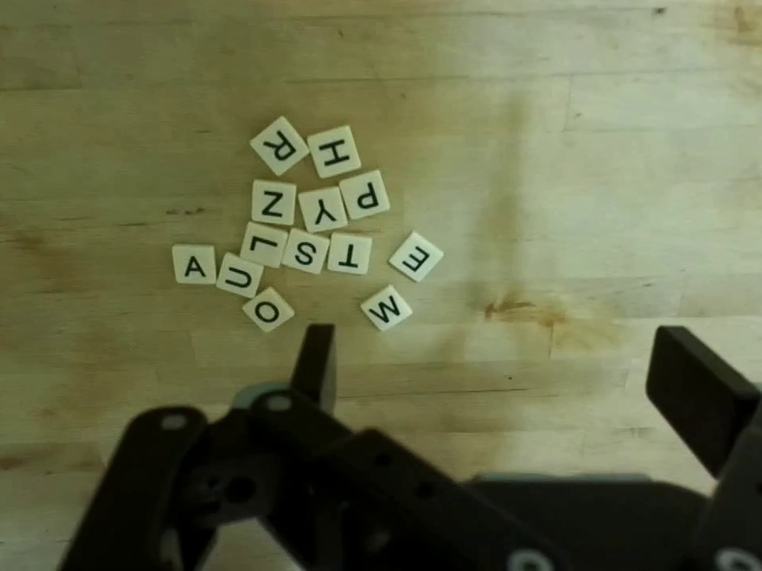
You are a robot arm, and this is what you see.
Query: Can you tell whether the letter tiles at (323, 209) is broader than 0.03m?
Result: no
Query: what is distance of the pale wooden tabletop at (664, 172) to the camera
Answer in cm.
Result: 25.5cm
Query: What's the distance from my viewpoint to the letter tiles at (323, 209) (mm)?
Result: 258mm
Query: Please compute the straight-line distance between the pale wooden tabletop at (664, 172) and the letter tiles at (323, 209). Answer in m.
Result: 0.149m
